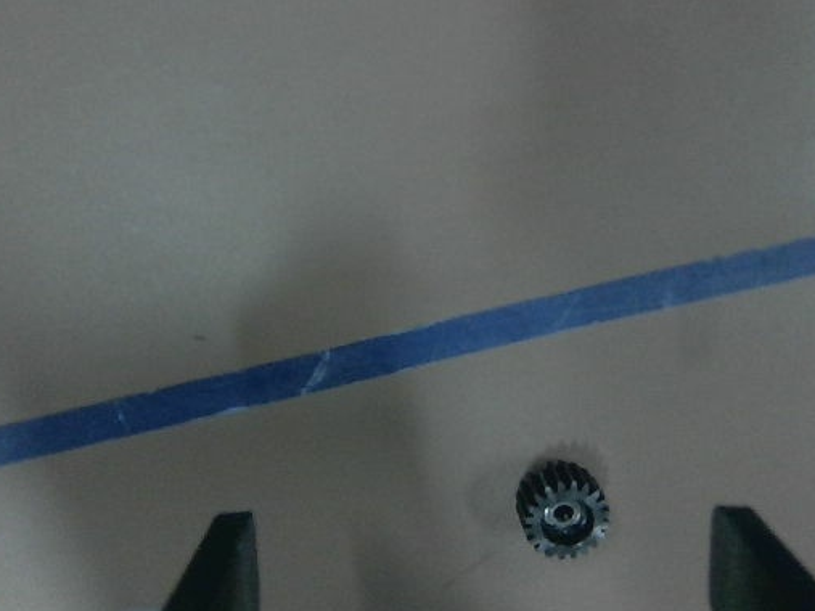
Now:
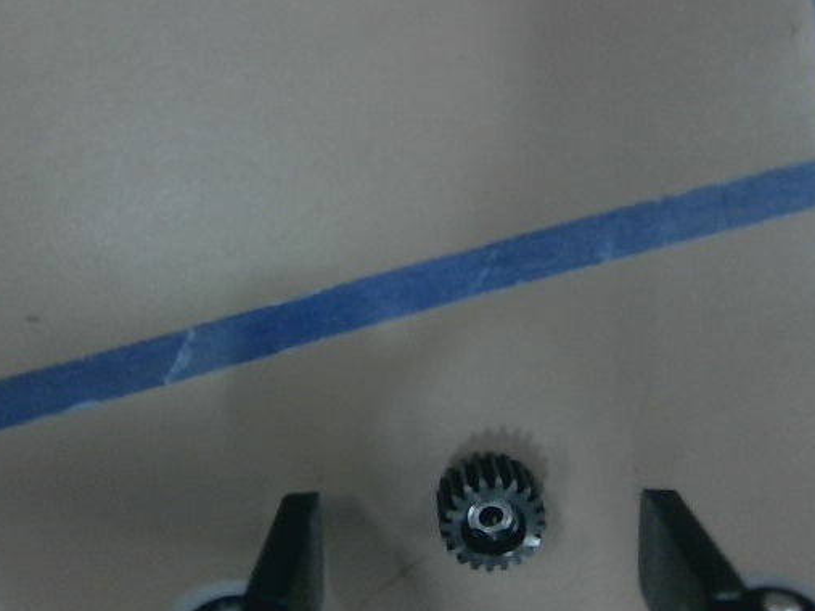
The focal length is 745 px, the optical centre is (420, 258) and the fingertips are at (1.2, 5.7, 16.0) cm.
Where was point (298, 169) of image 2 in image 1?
[418, 220]
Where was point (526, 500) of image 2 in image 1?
[595, 501]
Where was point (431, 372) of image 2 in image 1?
[519, 392]
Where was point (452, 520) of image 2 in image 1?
[534, 515]
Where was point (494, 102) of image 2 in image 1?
[581, 174]
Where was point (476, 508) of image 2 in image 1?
[551, 506]
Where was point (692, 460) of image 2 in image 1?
[728, 473]
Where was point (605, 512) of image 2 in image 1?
[655, 512]
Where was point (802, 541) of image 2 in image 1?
out of view
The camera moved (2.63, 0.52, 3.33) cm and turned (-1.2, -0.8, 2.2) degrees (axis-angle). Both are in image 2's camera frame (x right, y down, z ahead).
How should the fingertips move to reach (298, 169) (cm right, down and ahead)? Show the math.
In image 1: (418, 220)
Lens distortion: small
Without the rotation = (418, 220) rotated by (1.2, 0.8, -2.2) degrees = (427, 204)
Parallax in x = 427 − 298 = 129 px
Pixels from centre = 427 − 420 = 7 px
Depth = (focal length × move right − pixels from centre × move ahead) ÷ parallax = (745 × 2.63 − 7 × 3.33) ÷ 129 = (1959.35 − 23.31) ÷ 129 = 1936.04 ÷ 129 = 15.0 cm
Right of the camera = (x − centre x) × depth ÷ focal length = (298 − 420) × 15.0 ÷ 745 = -2.5 cm
Down from the camera = (y − centre y) × depth ÷ focal length = (169 − 258) × 15.0 ÷ 745 = -1.8 cm
Offset = (right, down, depth) − fingertips = (-2.5, -1.8, 15.0) − (1.2, 5.7, 16.0) = (-3.7, -7.5, -1.0) cm
If I closed now, would that point be between the fingertips? no
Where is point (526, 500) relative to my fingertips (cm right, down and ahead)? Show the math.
In image 1: (595, 501)
Lens distortion: small
Without the rotation = (595, 501) rotated by (1.2, 0.8, -2.2) degrees = (614, 478)
Parallax in x = 614 − 526 = 88 px
Pixels from centre = 614 − 420 = 194 px
Depth = (focal length × move right − pixels from centre × move ahead) ÷ parallax = (745 × 2.63 − 194 × 3.33) ÷ 88 = (1959.35 − 646.02) ÷ 88 = 1313.33 ÷ 88 = 14.9 cm
Right of the camera = (x − centre x) × depth ÷ focal length = (526 − 420) × 14.9 ÷ 745 = 2.1 cm
Down from the camera = (y − centre y) × depth ÷ focal length = (500 − 258) × 14.9 ÷ 745 = 4.8 cm
Offset = (right, down, depth) − fingertips = (2.1, 4.8, 14.9) − (1.2, 5.7, 16.0) = (0.9, -0.9, -1.1) cm
If I closed now, would that point be between the fingertips? maybe
